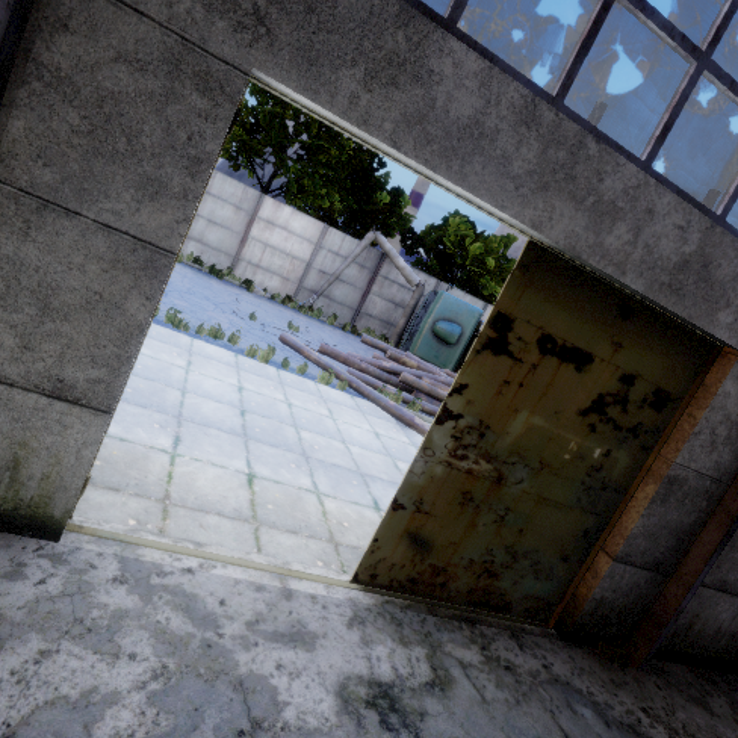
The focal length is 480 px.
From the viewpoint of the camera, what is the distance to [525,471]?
5363 mm

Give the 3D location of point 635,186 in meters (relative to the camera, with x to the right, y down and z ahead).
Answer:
(2.36, -1.63, 4.29)

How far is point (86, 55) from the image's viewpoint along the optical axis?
2.80 m

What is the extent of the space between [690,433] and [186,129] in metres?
5.86

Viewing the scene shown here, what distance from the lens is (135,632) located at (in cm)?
353

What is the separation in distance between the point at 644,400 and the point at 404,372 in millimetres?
9050

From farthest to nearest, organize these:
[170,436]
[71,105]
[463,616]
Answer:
[170,436] > [463,616] > [71,105]

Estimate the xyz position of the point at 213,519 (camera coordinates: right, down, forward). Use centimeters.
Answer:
(-167, 158, 524)

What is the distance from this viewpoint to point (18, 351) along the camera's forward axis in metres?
3.30

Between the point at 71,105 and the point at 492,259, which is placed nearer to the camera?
the point at 71,105

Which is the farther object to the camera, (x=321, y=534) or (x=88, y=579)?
(x=321, y=534)

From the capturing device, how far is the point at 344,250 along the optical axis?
2066cm

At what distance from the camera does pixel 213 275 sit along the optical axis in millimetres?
18589

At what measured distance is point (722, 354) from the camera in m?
5.55

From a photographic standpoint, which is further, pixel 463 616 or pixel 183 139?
pixel 463 616

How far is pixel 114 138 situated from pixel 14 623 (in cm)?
322

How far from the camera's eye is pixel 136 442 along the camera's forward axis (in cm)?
584

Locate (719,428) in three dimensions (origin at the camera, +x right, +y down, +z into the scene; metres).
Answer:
(3.91, 0.64, 5.69)

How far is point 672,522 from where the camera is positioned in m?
6.01

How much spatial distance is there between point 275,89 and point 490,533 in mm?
4817

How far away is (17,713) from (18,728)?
0.29 ft

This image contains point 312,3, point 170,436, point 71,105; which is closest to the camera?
point 71,105

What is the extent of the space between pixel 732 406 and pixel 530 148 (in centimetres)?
391
